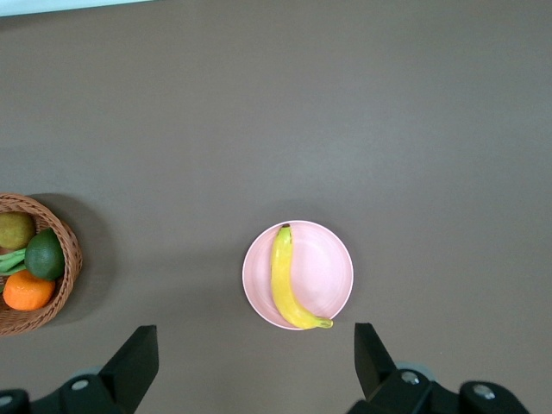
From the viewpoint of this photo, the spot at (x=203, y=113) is 612 mm away.
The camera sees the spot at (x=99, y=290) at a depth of 631 mm.
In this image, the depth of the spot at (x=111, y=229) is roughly 626 mm.
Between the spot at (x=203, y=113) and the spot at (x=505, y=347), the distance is 705 mm.
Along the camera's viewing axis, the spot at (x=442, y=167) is 602 mm out.
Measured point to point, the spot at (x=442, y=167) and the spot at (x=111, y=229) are 622 mm apart.
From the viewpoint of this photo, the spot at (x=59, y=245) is 569 mm away.
